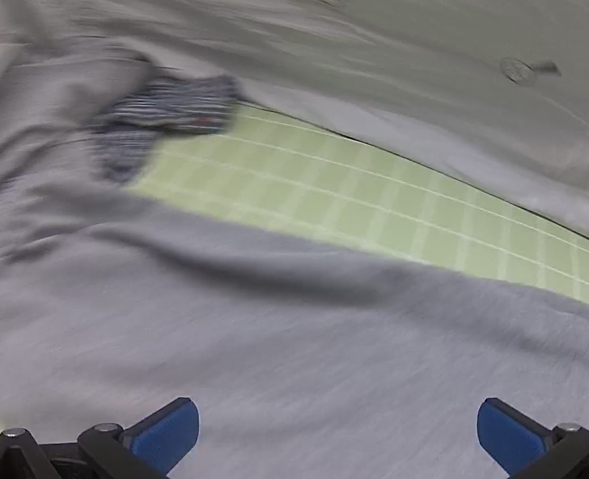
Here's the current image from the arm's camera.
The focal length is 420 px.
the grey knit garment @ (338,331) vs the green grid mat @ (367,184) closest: the grey knit garment
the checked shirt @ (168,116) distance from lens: 0.425 metres
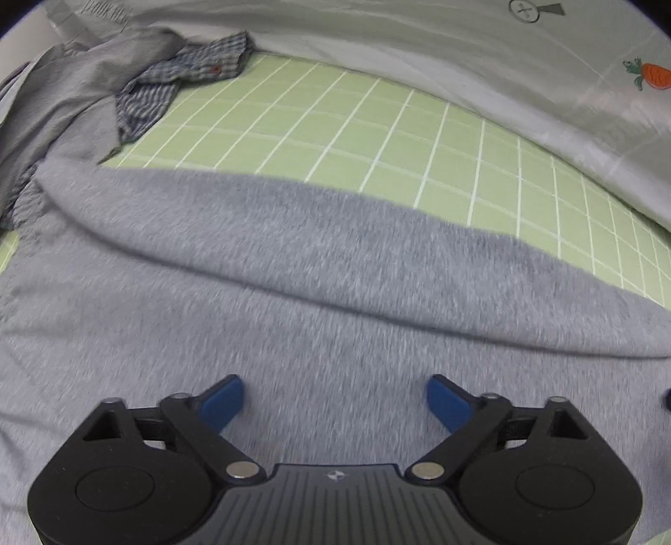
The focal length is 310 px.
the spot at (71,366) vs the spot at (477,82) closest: the spot at (71,366)
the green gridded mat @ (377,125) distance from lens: 0.231 metres
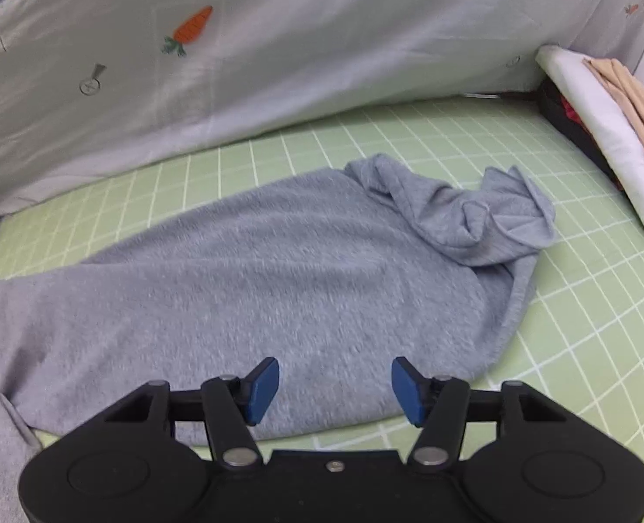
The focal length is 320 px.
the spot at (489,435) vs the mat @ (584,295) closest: the spot at (489,435)
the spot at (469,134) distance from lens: 0.370 metres
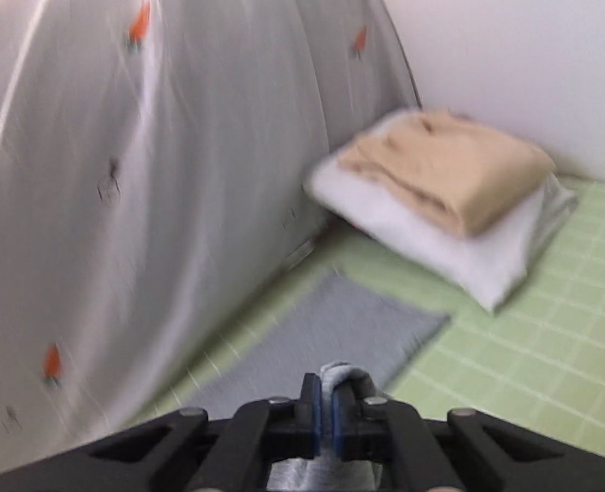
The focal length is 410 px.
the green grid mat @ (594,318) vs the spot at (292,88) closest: the green grid mat @ (594,318)
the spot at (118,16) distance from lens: 0.415 metres
